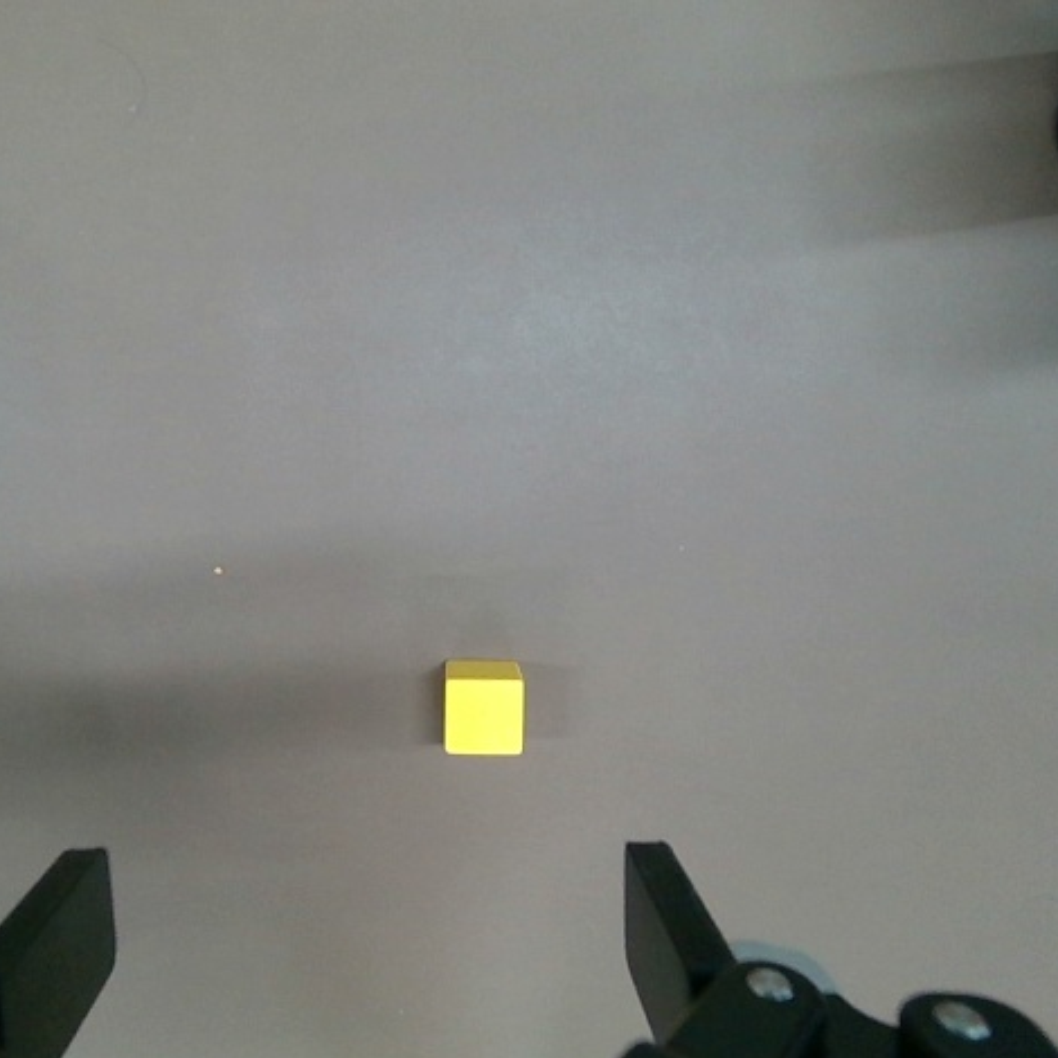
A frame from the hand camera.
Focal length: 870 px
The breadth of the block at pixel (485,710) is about 5.1 cm.
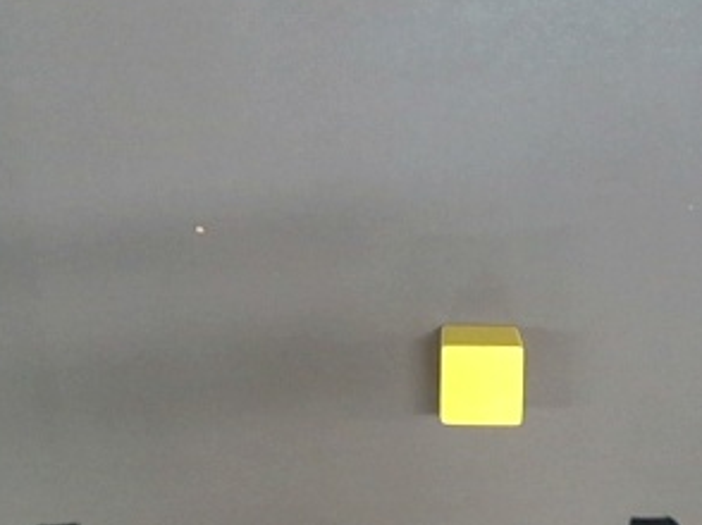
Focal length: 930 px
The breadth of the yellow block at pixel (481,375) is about 5.0 cm.
